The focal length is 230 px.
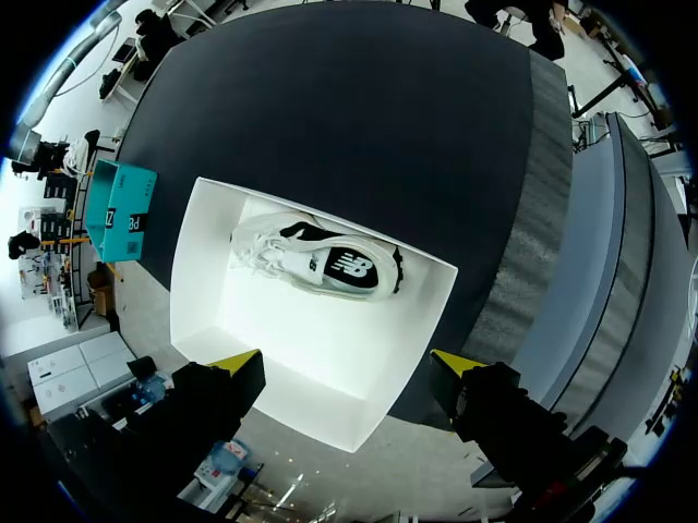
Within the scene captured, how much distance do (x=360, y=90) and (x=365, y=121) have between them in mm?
79

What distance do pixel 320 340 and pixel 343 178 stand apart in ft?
0.956

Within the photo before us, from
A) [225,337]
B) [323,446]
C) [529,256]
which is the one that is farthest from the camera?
[323,446]

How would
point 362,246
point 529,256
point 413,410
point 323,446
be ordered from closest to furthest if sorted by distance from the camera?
point 362,246
point 529,256
point 413,410
point 323,446

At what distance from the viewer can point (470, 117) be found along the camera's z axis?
0.314 meters

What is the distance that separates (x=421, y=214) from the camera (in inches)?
13.91

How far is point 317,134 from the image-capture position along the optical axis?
0.376 m

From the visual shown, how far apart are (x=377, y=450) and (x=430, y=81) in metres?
1.922

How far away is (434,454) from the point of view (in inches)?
44.02

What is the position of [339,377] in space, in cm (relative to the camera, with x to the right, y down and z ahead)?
(-1.4, 21.1, 40.6)

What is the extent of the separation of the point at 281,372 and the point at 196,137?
2.003 feet

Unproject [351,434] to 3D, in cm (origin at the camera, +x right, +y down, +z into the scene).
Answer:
(0.7, 27.5, 30.7)

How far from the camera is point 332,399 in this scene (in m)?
0.383

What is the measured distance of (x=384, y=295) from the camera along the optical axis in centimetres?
27.8

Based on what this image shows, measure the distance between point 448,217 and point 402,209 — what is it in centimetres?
7.7

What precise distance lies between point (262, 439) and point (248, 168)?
2083mm

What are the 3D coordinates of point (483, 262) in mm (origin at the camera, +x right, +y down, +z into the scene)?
(228, -9, 338)

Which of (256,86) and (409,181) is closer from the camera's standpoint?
(409,181)

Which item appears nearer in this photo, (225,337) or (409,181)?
(409,181)

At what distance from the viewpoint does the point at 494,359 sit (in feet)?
1.134

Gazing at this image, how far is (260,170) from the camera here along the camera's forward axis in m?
0.406

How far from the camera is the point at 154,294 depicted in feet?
5.292

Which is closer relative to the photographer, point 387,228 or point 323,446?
point 387,228
